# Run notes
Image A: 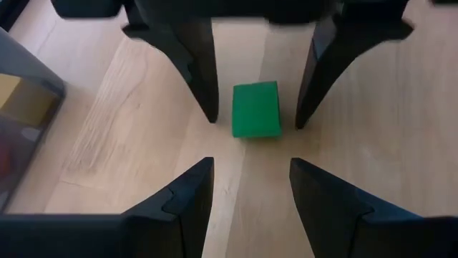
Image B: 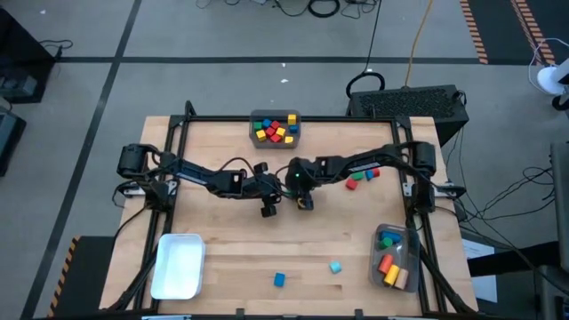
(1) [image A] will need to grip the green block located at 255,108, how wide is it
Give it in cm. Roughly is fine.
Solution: About 3 cm, judging by the image.
